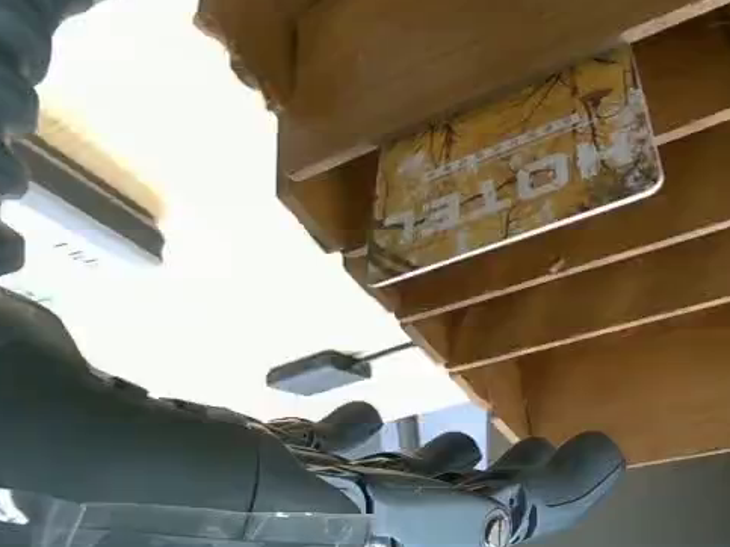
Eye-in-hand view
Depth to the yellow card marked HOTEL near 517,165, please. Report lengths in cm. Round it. 11 cm.
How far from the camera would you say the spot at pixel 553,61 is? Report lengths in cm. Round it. 12 cm.
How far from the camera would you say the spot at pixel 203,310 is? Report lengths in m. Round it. 0.43 m.
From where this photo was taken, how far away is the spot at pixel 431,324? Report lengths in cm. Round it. 19 cm.
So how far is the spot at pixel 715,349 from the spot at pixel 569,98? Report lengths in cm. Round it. 13 cm.
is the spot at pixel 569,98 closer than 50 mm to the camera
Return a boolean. False
